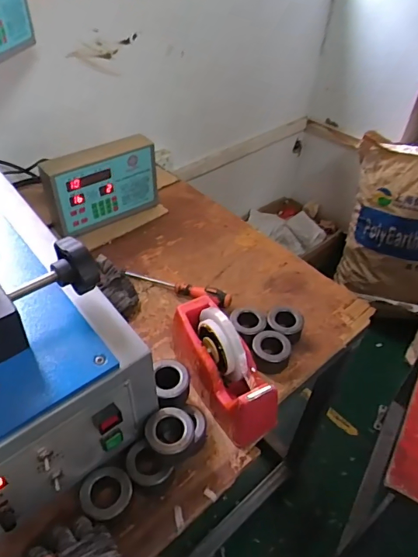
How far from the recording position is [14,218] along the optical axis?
58.3cm

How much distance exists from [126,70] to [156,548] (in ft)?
3.305

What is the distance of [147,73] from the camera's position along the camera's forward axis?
3.632ft

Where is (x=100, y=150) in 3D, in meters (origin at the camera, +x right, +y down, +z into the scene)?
(-0.212, -0.250, 0.850)

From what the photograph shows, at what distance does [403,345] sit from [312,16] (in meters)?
1.080

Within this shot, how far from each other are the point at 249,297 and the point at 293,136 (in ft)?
3.468

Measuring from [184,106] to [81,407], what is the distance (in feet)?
3.354

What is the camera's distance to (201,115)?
1.310 meters

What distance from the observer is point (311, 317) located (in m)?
0.759

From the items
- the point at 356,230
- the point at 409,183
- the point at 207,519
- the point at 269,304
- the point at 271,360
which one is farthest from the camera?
the point at 356,230

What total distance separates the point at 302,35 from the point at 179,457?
127.3 cm

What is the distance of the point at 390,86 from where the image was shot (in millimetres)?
1367

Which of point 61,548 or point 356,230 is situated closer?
point 61,548

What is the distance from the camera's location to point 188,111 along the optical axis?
1.276 m

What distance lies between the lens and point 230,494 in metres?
1.154

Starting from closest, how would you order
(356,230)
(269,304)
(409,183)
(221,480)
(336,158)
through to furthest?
(221,480) → (269,304) → (409,183) → (356,230) → (336,158)

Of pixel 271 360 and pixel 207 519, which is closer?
pixel 271 360

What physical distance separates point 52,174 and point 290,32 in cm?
90.6

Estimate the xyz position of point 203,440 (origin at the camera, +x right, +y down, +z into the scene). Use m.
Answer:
(-0.008, 0.219, 0.586)

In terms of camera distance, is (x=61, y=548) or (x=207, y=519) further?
(x=207, y=519)

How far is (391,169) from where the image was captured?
1.287 meters

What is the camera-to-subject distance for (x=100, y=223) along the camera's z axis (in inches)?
35.87

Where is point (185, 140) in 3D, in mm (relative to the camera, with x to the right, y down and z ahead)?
(-73, -422, 1328)
